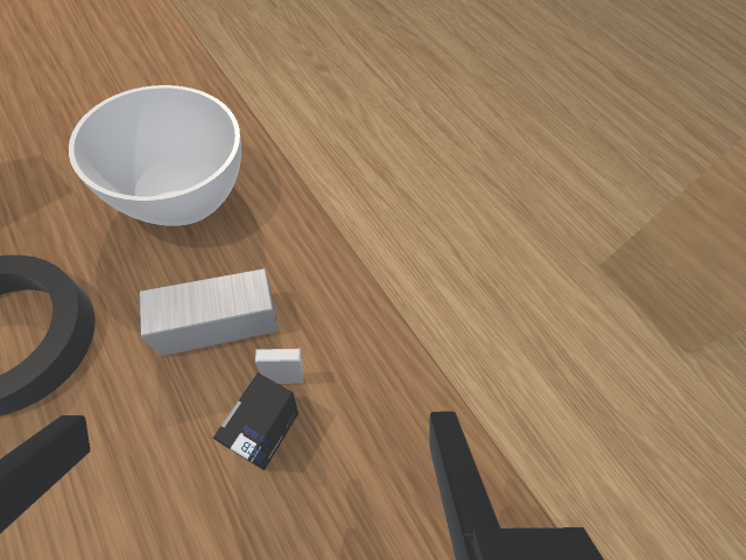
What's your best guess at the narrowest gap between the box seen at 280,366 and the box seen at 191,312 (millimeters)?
29 millimeters

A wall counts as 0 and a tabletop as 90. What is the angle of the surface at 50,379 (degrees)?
0 degrees

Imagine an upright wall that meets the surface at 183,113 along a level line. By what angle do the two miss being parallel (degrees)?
15 degrees

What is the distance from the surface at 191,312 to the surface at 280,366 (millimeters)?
69 millimeters

